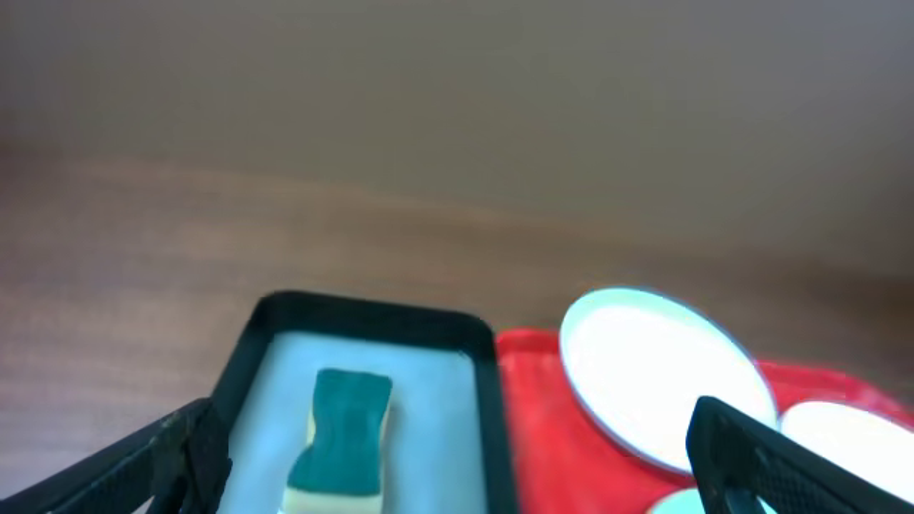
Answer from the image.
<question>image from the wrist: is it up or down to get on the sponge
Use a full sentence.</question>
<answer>In the wrist camera frame, the gripper points at the sponge by going down.</answer>
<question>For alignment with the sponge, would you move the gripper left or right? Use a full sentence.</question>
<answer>In the photo, the sponge is found to the left of the gripper.</answer>
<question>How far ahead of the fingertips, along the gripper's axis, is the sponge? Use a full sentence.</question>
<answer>Along the tool axis, the sponge sits beyond the tool tip by 10.4 cm.</answer>
